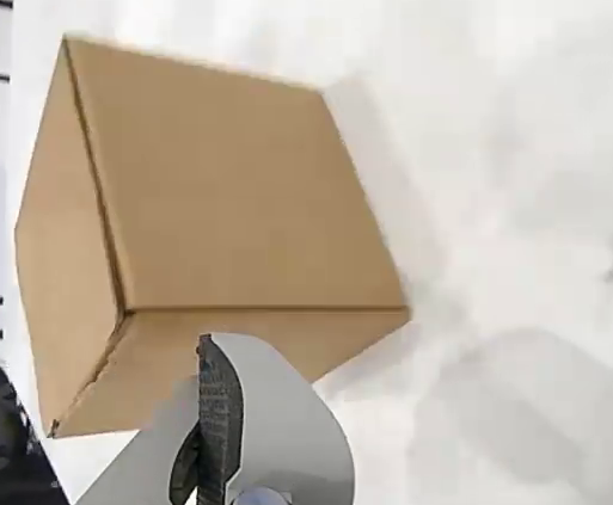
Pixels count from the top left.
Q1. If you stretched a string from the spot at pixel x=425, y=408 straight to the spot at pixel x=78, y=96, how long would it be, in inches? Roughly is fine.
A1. About 5 in.

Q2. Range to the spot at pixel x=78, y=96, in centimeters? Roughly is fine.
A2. About 14 cm.

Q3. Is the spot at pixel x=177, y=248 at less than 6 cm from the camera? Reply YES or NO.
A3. NO.

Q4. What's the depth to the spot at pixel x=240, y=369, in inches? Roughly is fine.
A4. About 4 in.

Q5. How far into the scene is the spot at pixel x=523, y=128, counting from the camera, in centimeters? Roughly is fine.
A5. About 14 cm.

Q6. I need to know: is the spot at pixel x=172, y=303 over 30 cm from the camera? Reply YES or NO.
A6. NO.

